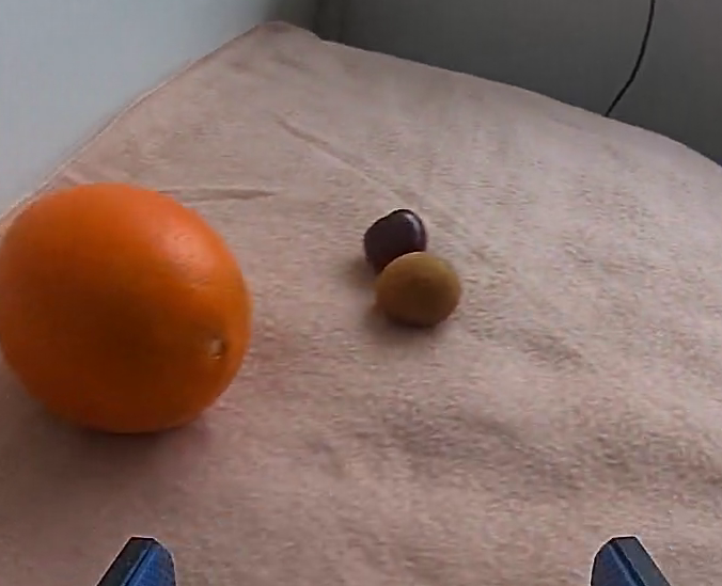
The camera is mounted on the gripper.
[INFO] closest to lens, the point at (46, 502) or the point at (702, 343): The point at (46, 502).
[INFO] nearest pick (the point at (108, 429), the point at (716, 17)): The point at (108, 429).
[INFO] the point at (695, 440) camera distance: 192 mm.
